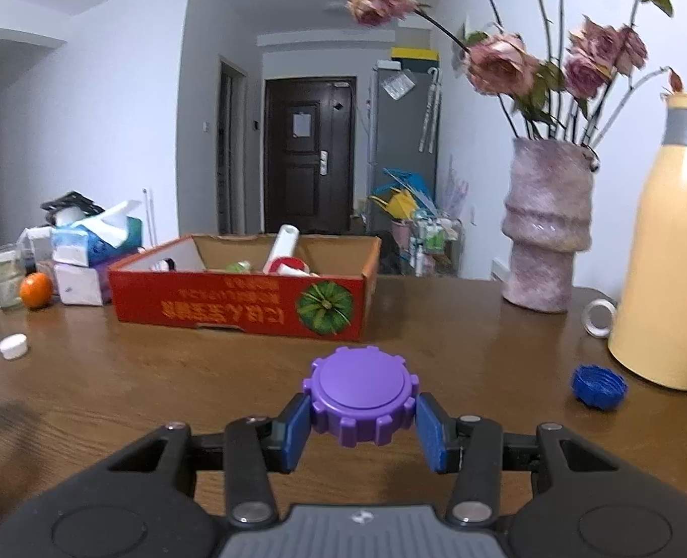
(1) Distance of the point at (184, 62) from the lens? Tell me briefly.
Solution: The camera sees the point at (184, 62) at a depth of 240.3 centimeters.
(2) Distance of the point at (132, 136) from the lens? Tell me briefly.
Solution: The camera sees the point at (132, 136) at a depth of 247.7 centimeters.
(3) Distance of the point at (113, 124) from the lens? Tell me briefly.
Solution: The camera sees the point at (113, 124) at a depth of 244.4 centimeters.
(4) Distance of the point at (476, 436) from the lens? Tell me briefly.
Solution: The camera sees the point at (476, 436) at a depth of 8.4 centimeters.
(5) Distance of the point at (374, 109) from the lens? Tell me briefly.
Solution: The camera sees the point at (374, 109) at a depth of 280.1 centimeters.
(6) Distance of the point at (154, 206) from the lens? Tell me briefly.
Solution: The camera sees the point at (154, 206) at a depth of 263.6 centimeters.
